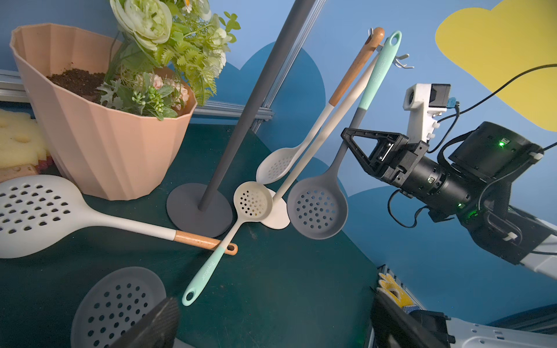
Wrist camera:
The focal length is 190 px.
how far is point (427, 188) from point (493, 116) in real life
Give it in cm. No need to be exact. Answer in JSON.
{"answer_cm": 37}

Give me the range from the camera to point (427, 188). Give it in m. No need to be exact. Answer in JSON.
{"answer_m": 0.28}

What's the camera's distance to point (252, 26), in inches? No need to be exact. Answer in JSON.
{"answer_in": 21}

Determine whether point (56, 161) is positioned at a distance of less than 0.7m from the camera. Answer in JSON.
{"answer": true}

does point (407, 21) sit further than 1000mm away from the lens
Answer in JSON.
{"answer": false}

